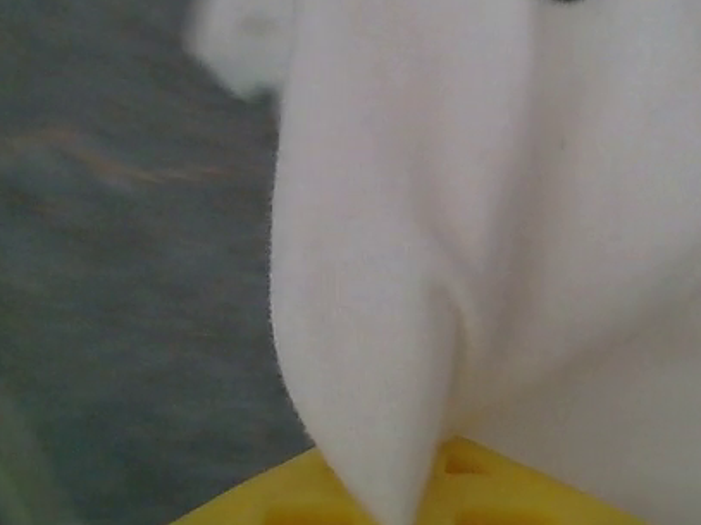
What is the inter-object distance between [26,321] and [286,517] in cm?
31.9

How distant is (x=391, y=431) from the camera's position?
2.96 inches

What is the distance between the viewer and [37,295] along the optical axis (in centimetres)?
35.2

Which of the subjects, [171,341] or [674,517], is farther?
[171,341]

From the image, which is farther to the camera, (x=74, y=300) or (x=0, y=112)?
(x=0, y=112)

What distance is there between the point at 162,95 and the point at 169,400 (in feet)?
0.469

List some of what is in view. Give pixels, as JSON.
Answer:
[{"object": "t-shirt", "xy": [627, 236]}]

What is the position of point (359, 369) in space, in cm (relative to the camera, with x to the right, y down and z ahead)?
(0.1, 1.2, 7.8)

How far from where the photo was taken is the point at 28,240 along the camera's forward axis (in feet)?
1.192

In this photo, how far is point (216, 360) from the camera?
11.28 inches

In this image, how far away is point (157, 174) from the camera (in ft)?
1.053

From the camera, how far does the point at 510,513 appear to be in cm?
7.2

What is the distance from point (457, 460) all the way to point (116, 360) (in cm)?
26.2

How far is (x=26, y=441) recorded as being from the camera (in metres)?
0.339

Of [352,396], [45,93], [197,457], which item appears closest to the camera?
[352,396]

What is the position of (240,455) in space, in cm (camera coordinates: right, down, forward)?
(-4.2, 7.5, 27.3)

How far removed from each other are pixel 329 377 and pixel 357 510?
1.4 cm

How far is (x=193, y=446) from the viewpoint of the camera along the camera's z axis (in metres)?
0.286
